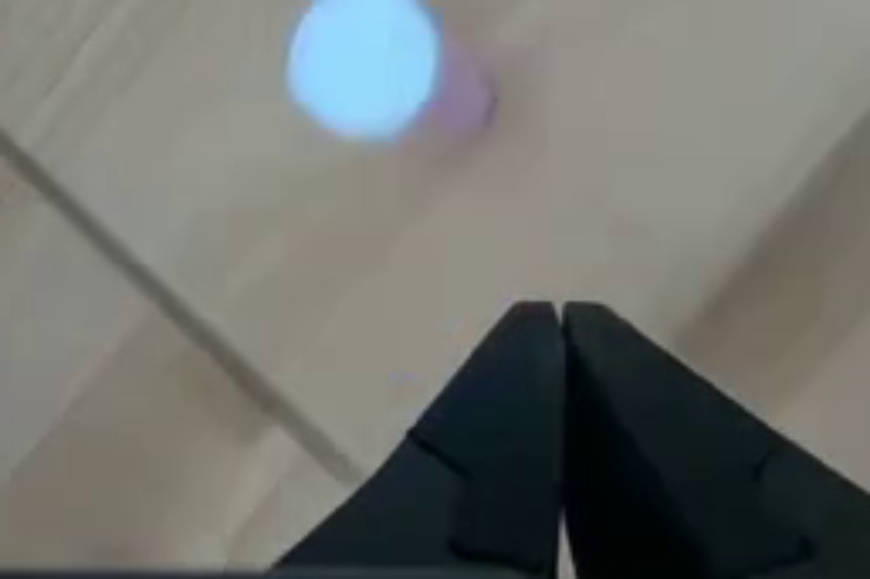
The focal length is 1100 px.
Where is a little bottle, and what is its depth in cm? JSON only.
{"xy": [387, 82], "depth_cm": 18.9}
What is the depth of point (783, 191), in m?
0.233
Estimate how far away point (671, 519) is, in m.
0.067
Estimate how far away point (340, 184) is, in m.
0.255
